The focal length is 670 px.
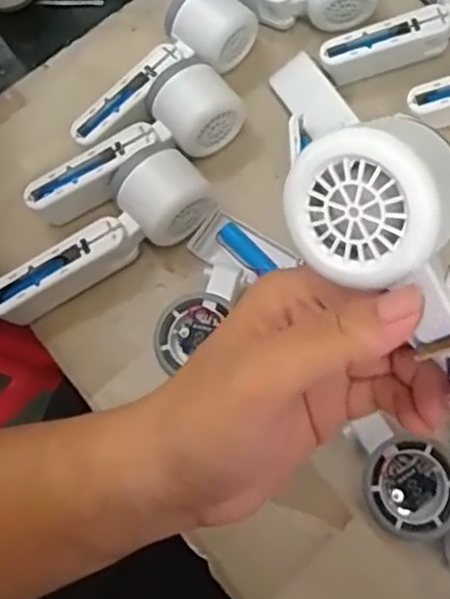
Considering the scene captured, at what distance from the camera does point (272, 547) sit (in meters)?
0.447

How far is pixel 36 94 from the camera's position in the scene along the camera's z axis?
0.553 m

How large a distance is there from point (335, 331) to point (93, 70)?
0.413m

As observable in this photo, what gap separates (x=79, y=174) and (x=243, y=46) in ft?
0.536

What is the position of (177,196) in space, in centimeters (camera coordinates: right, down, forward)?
(-3.2, -7.0, 45.3)

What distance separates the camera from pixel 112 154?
484mm

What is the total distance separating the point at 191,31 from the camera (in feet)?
1.619

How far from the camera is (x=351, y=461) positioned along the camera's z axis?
17.60 inches

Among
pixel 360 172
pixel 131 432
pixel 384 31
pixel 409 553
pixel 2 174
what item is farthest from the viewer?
pixel 2 174

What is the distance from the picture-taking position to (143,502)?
10.75 inches

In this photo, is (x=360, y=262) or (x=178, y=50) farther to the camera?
(x=178, y=50)

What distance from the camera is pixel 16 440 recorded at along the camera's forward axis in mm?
308

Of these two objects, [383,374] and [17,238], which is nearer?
[383,374]

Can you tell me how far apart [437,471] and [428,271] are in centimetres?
20.3

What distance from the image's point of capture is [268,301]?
0.883 feet

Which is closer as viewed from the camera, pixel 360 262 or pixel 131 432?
pixel 360 262

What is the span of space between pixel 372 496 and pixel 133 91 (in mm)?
325

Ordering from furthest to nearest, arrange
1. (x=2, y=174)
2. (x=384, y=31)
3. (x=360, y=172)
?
(x=2, y=174) > (x=384, y=31) > (x=360, y=172)

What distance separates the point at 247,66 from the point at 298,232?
13.92 inches

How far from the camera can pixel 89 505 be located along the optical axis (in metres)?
0.280

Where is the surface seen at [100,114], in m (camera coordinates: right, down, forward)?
(-0.092, -0.138, 0.495)

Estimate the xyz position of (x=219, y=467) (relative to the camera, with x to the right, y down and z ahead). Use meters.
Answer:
(-0.001, 0.058, 0.249)

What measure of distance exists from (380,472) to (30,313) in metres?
0.260
